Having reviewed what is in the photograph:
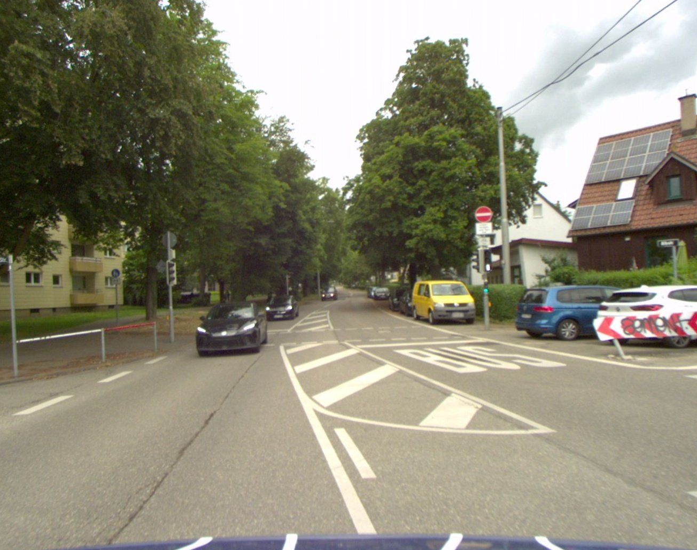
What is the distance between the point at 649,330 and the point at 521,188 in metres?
22.5

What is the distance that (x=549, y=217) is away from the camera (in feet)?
176

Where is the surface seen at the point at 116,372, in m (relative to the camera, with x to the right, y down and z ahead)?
(-6.08, 2.54, 11.90)

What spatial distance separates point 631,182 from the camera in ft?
83.1

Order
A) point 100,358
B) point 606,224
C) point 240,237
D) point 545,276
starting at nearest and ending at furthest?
point 100,358 → point 606,224 → point 545,276 → point 240,237

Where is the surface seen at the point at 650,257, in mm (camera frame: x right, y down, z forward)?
(15018, -814, 26793)

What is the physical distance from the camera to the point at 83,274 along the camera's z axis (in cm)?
3769

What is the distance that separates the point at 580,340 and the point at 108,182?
15.6 metres

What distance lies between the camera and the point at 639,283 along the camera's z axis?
1975cm

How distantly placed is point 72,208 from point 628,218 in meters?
23.3

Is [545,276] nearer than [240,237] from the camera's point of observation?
Yes

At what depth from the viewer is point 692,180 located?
2262 cm

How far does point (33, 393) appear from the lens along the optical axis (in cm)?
940

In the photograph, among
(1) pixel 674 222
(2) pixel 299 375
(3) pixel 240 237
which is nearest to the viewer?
(2) pixel 299 375

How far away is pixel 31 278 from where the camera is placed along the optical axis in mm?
32872

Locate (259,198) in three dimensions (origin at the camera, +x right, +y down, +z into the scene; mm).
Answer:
(-4498, -3667, 23308)

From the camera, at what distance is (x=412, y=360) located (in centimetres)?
1223

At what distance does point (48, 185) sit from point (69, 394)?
8.51 m

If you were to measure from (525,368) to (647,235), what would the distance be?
15795mm

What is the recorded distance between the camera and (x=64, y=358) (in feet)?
47.7

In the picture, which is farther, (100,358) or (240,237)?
(240,237)

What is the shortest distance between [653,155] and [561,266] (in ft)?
22.7

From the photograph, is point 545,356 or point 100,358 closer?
point 545,356
